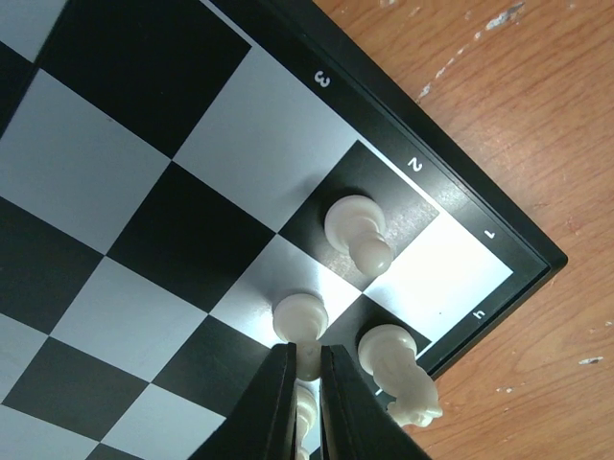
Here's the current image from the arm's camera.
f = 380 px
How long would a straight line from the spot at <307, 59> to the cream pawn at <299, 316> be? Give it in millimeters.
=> Roughly 64 mm in a straight line.
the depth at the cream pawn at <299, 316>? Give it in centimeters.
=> I'd say 10.2 cm.
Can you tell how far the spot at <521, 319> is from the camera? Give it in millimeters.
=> Approximately 142 mm.
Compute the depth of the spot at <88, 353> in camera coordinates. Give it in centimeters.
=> 10.8 cm.
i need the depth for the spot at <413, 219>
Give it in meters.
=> 0.101 m from the camera.
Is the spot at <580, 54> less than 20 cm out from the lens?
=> Yes
